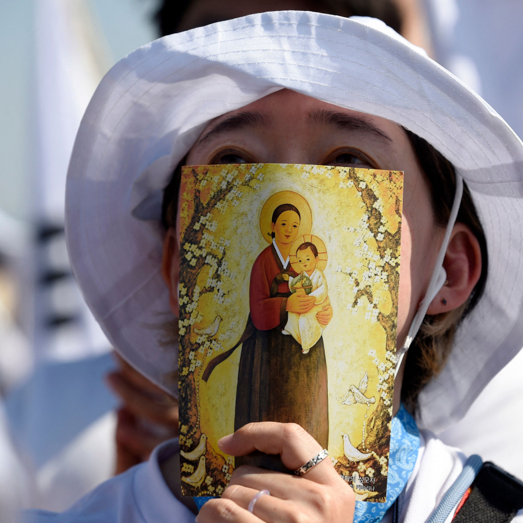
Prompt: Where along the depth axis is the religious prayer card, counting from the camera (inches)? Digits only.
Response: 15.4

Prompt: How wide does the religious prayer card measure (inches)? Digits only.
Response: 3.9

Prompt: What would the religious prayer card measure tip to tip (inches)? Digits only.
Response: 5.5

